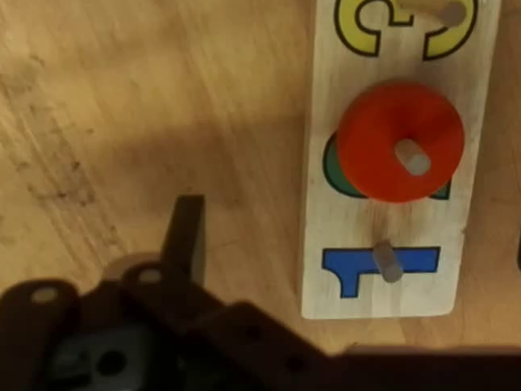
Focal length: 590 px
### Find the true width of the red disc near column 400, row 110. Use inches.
About 1.4 inches

